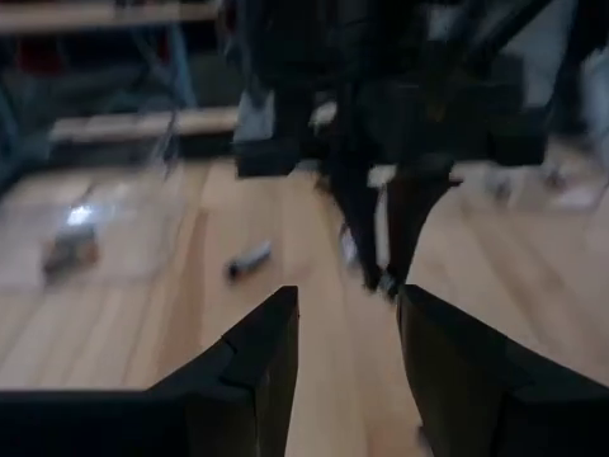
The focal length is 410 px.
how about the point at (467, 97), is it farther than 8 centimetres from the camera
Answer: yes
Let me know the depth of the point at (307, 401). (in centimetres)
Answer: 25.9 centimetres, roughly.
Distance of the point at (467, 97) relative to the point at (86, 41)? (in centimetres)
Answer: Straight line: 339.9 centimetres.
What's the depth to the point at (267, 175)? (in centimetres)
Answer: Close to 22.2 centimetres.
